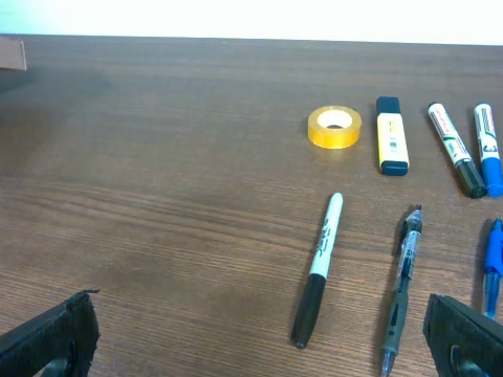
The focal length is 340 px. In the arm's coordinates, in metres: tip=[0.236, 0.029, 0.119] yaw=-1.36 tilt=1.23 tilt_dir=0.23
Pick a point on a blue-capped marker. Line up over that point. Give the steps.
Blue-capped marker: at (494, 262)
Going straight down, the gripper lands: below the picture
Error right in the picture ≈ 0.153 m
Error up in the picture ≈ 0.090 m
Picture right, in the arm's axes = (cos(yaw), sin(yaw)) = (cos(-1.36), sin(-1.36)) = (0.209, -0.978)
Picture up, in the arm's axes = (-sin(yaw), cos(yaw)) = (0.978, 0.209)
Move = error right × picture right + error up × picture up = 0.153 × (0.209, -0.978) + 0.090 × (0.978, 0.209) = (0.120, -0.131) m
Goal = tip + move = (0.236, 0.029) + (0.120, -0.131) = (0.356, -0.102) m
Distance to move = √(0.120² + (-0.131)²) = 0.178 m
Already lined up (within 0.02 m)? 0.178 ≥ 0.02, so no
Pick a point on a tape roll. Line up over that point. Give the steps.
Tape roll: at (335, 120)
Going straight down, the gripper lands: below the picture
Error right in the picture ≈ 0.069 m
Error up in the picture ≈ 0.266 m
Picture right, in the arm's axes = (cos(yaw), sin(yaw)) = (cos(-1.36), sin(-1.36)) = (0.209, -0.978)
Picture up, in the arm's axes = (-sin(yaw), cos(yaw)) = (0.978, 0.209)
Move = error right × picture right + error up × picture up = 0.069 × (0.209, -0.978) + 0.266 × (0.978, 0.209) = (0.275, -0.012) m
Goal = tip + move = (0.236, 0.029) + (0.275, -0.012) = (0.511, 0.017) m
Distance to move = √(0.275² + (-0.012)²) = 0.275 m
Already lined up (within 0.02 m)? 0.275 ≥ 0.02, so no
